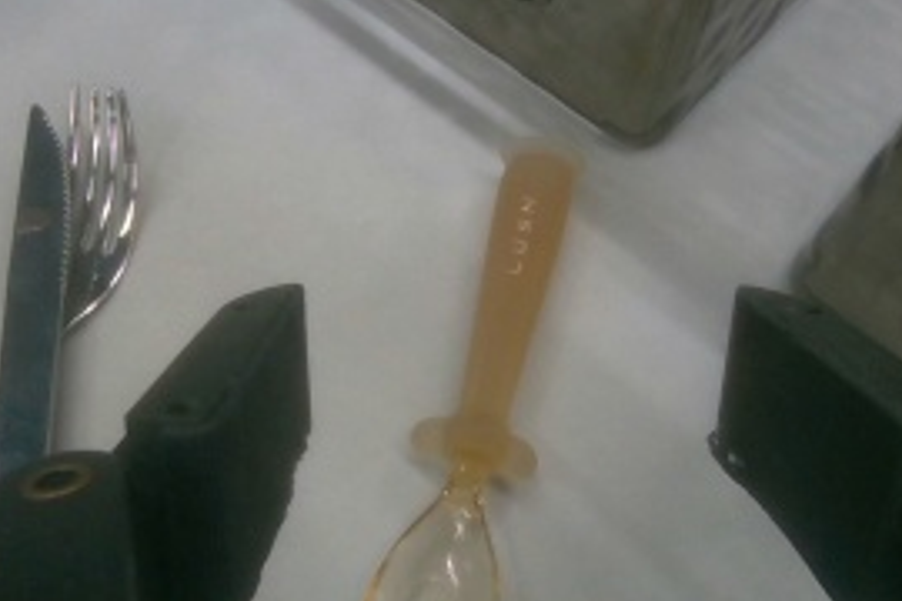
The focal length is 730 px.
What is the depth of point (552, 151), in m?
0.20
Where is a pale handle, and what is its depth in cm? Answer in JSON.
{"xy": [472, 439], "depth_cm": 15.6}
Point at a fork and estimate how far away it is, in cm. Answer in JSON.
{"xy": [105, 178], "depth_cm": 20.0}
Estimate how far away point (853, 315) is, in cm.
16.1
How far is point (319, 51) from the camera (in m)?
0.21
